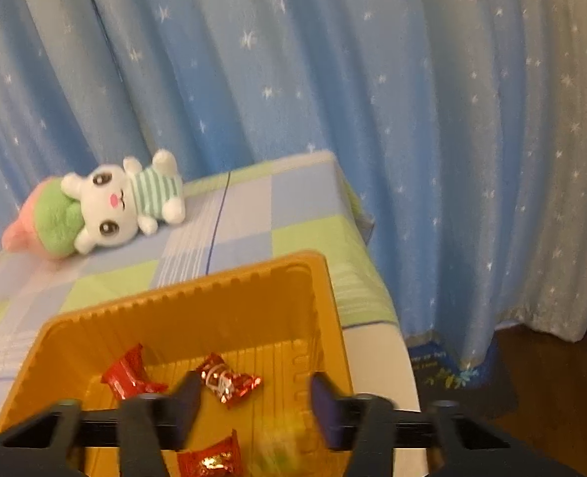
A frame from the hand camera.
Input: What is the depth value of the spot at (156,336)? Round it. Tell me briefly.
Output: 30 centimeters from the camera.
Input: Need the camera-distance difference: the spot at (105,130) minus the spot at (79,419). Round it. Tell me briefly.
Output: Just about 55 centimeters.
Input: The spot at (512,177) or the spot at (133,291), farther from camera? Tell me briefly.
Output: The spot at (512,177) is more distant.
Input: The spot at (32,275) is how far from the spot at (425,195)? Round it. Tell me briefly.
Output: Roughly 82 centimeters in a straight line.
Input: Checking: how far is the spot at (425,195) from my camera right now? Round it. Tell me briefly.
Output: It's roughly 81 centimeters from the lens.
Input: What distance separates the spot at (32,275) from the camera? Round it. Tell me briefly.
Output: 54 centimeters, roughly.
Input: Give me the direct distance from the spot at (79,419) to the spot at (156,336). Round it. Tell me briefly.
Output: It's about 24 centimeters.
